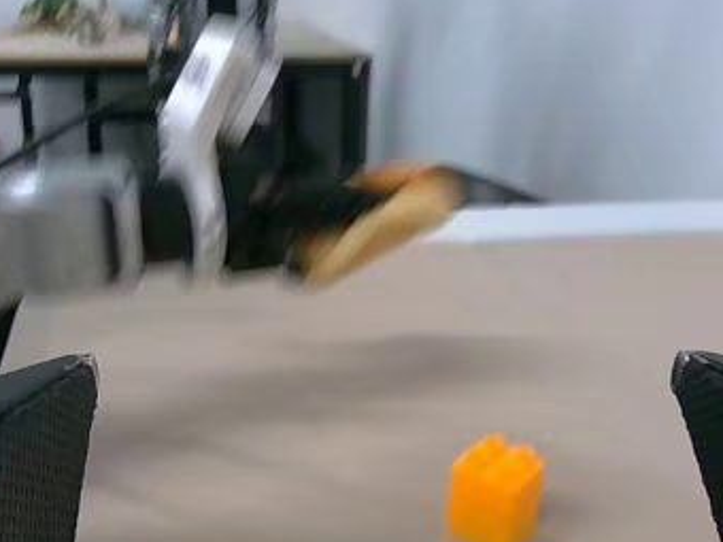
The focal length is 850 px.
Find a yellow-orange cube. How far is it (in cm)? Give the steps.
Pixel: (498, 477)
Edges: (451, 484), (538, 505)
Span in pixels = √((538 − 451)² + (505 − 484)²) = 89 px
Real span ≈ 4.0 cm
Distance = focal length × real span ÷ span in pixels = 850 × 4.0 ÷ 89 = 38.2 cm
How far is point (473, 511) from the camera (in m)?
0.362
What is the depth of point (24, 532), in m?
0.077
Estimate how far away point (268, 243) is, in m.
0.435
